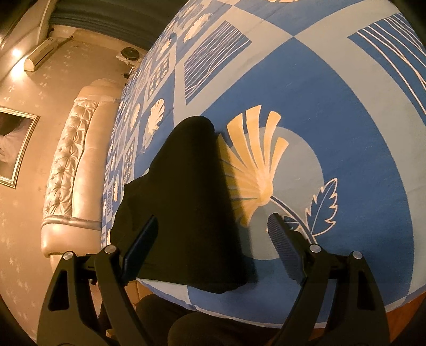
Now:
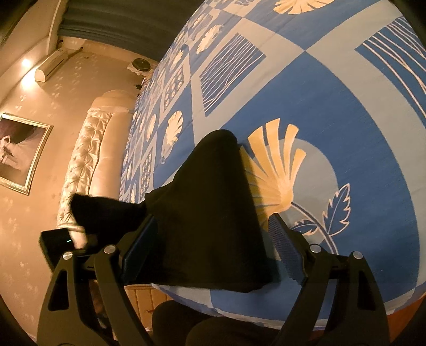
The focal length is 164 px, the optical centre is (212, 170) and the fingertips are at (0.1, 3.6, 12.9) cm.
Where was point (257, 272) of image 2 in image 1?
[232, 271]
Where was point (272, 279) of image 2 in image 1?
[249, 278]
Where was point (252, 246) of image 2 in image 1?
[226, 242]
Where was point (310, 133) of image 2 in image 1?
[293, 121]
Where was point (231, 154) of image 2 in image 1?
[207, 142]
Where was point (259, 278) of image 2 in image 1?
[234, 278]
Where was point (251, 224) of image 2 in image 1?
[228, 218]
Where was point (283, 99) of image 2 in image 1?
[266, 85]
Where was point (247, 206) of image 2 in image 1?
[223, 199]
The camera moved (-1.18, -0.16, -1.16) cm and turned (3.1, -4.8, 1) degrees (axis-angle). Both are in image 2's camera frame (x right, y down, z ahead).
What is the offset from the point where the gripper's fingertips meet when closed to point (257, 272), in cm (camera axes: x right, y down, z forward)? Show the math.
Same point in image 1: (232, 271)
Lens distortion: too large to triangulate
Depth ≈ 11.4 cm
Right of the camera ≈ 3.8 cm
Down from the camera ≈ 8.6 cm
From the fingertips = (right, down, depth) − fingertips = (3.8, 8.6, 11.4) − (0.1, 3.6, 12.9) = (3.7, 5.0, -1.5) cm
Between the fingers? no
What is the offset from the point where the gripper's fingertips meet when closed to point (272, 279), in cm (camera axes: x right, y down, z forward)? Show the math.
Same point in image 1: (249, 278)
Lens distortion: too large to triangulate
Depth ≈ 11.5 cm
Right of the camera ≈ 5.3 cm
Down from the camera ≈ 9.7 cm
From the fingertips = (right, down, depth) − fingertips = (5.3, 9.7, 11.5) − (0.1, 3.6, 12.9) = (5.2, 6.1, -1.4) cm
Between the fingers? no
